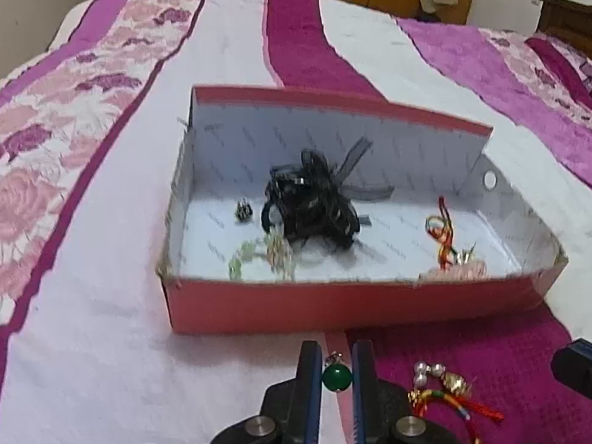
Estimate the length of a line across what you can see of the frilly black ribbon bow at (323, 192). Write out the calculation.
Actual size ~ 7.2 cm
Endpoints: (315, 150), (334, 243)
Apparent size = sqrt((334 - 315)**2 + (243 - 150)**2) = 95 px
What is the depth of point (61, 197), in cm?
24.8
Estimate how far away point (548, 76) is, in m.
1.162
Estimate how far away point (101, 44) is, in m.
0.669
